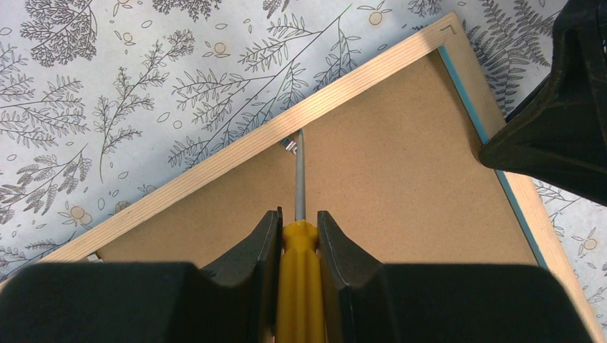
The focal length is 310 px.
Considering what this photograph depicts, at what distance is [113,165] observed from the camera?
230mm

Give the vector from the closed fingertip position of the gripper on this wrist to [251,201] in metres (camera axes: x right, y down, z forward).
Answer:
(-0.037, 0.001, 0.075)

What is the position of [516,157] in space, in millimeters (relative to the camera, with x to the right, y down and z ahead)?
(126, -10, 182)

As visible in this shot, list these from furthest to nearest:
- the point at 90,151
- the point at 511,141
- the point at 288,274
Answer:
the point at 90,151 → the point at 511,141 → the point at 288,274

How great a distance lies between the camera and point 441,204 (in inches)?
8.72

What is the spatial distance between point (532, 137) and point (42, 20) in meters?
0.32

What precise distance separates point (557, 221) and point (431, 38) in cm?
17.2

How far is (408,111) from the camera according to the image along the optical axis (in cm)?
20.8

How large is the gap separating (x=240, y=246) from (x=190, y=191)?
14.1 centimetres

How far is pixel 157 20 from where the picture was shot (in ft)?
0.68

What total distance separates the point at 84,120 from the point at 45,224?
0.09m

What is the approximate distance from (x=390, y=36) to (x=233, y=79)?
0.11 m

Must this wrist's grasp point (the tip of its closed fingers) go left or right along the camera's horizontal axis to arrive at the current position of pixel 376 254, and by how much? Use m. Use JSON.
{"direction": "right", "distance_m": 0.055}

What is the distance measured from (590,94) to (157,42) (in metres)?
0.24

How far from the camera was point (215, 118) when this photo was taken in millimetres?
221

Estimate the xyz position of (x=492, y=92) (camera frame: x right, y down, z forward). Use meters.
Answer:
(0.132, -0.058, 0.214)

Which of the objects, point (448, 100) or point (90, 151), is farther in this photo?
point (90, 151)

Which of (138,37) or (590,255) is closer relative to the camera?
(138,37)

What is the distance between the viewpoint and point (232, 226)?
0.23 m

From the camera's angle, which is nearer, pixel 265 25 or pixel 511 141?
pixel 511 141

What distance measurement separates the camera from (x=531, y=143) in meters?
0.17

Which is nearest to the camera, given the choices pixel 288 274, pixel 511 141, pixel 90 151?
pixel 288 274

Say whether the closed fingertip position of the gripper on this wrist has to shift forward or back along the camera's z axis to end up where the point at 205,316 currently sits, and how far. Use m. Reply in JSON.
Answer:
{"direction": "back", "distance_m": 0.110}

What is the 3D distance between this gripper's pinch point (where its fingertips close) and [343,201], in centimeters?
7.8

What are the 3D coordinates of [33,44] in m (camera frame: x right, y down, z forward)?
(-0.190, -0.091, 0.213)

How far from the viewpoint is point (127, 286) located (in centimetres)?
3.2

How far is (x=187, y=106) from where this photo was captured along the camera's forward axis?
0.22 meters
